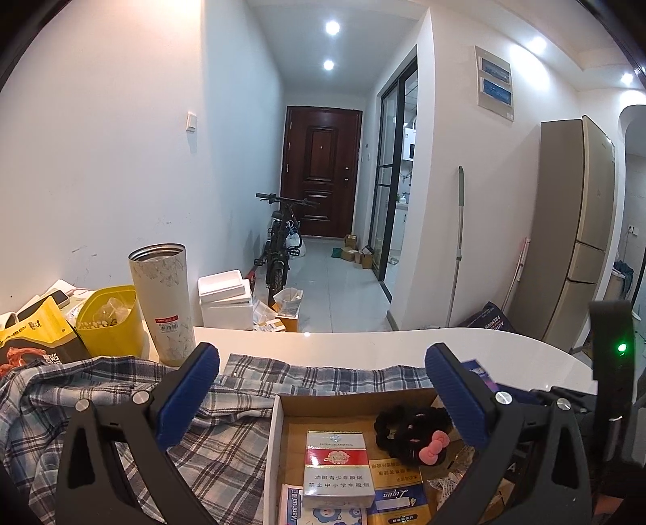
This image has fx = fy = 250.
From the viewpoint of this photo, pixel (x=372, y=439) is 0.2 m away.
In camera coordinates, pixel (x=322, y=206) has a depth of 3.9 m.
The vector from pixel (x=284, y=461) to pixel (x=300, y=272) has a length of 2.5 m.
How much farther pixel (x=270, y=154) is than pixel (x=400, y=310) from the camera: 1.1 m.
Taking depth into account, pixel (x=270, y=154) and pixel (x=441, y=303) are 2.5 m apart.
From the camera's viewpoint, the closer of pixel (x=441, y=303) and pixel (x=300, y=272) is pixel (x=441, y=303).
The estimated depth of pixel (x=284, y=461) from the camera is 0.2 m.
